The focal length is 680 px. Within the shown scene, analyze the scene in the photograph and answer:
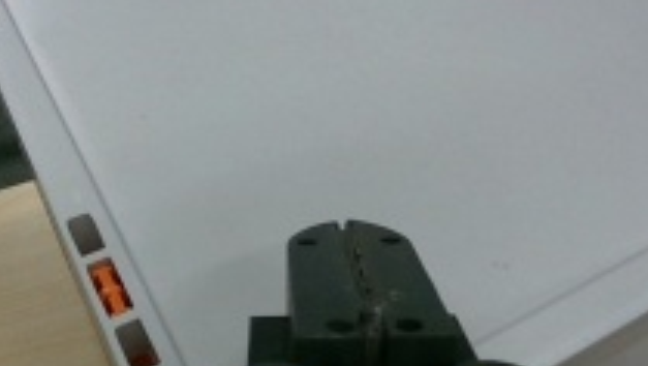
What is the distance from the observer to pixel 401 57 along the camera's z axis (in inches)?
6.35

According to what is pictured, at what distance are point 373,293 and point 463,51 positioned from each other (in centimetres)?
9.5

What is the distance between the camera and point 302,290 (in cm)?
8.4

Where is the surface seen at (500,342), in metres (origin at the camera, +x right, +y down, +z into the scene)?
(0.024, 0.022, 0.091)

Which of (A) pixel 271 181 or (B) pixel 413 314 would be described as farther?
(A) pixel 271 181

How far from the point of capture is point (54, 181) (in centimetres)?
13.0

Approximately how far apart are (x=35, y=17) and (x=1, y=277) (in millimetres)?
192

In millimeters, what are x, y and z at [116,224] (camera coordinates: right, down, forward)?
(-39, 8, 125)

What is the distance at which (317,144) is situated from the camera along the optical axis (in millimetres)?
141

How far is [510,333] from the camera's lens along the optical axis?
0.092 m

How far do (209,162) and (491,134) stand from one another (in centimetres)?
5.9

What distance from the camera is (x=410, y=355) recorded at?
0.075 m

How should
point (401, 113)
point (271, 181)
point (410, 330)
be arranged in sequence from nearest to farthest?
point (410, 330)
point (271, 181)
point (401, 113)

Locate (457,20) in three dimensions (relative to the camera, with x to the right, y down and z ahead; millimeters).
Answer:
(33, -40, 172)

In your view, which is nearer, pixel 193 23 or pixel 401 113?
pixel 401 113

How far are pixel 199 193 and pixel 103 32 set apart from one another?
0.061m

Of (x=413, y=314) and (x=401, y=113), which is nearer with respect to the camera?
(x=413, y=314)

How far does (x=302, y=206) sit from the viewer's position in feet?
0.373

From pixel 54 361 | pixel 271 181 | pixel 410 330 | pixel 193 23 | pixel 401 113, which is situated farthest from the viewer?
pixel 54 361

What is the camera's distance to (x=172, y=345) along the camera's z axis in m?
0.099

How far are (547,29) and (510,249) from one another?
2.79 inches

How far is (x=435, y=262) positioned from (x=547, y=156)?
0.165ft

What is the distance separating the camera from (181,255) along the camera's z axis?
0.387 ft
